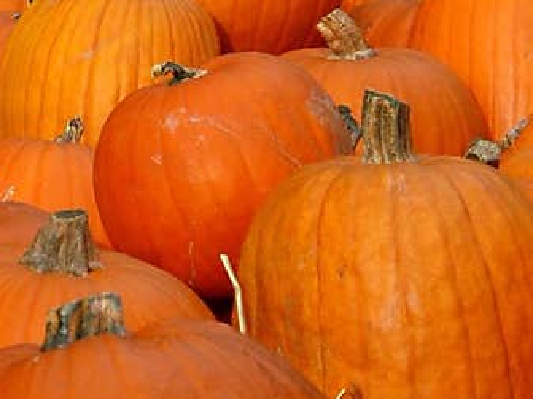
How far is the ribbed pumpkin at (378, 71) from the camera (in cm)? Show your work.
Opposite edges: (292, 51), (473, 147)
Actual size ≈ 37.7 cm
Size in pixels = √((473 − 292)² + (147 − 51)²) = 205 px
Focal length ≈ 2180 px
Depth = focal length × actual size / size in pixels = 2180 × 37.7 / 205 = 400.9 cm
